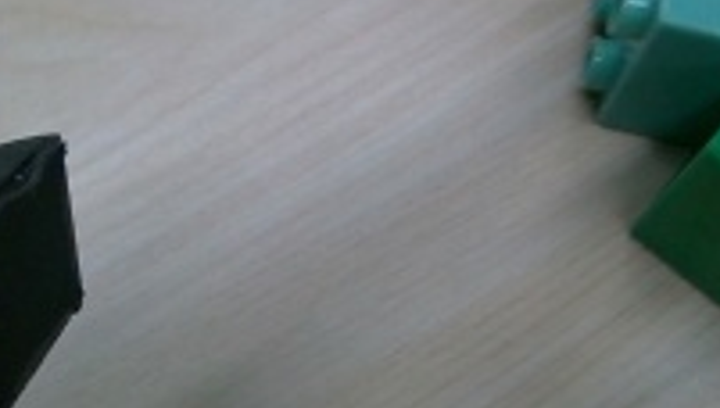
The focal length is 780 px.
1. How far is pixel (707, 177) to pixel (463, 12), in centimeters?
6.1 cm.
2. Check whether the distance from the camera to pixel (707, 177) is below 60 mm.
No.
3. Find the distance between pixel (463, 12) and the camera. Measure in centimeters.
15.2 cm.
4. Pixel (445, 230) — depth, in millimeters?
134 mm.
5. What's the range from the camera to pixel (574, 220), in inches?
5.3 in.
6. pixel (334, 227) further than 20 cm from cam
No.
